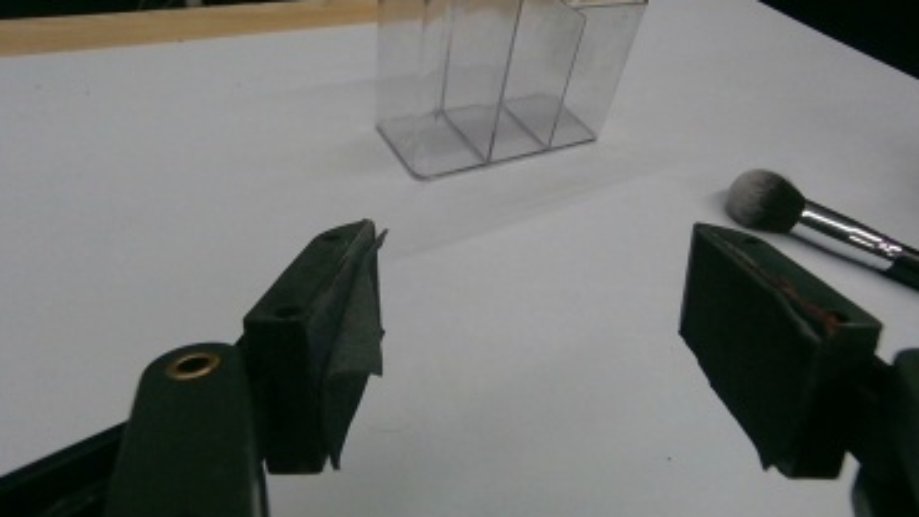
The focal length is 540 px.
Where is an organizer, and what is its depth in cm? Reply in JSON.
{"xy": [507, 31], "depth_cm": 24.1}
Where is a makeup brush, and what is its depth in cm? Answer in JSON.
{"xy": [771, 205], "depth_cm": 28.6}
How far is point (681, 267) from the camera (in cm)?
26.5
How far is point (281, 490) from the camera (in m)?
0.16
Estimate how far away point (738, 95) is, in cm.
42.2
